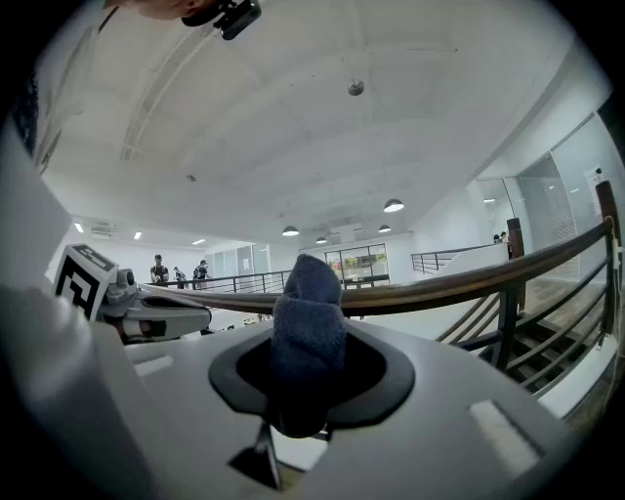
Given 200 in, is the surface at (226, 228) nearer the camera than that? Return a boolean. True
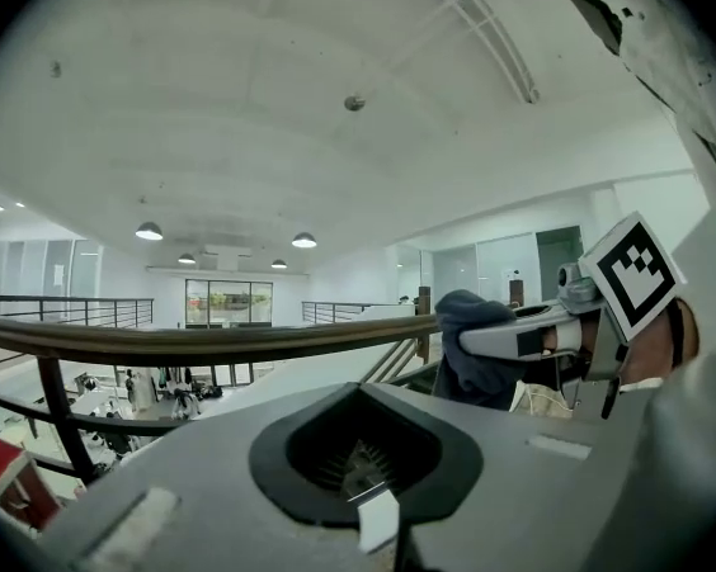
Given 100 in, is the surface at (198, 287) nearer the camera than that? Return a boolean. False
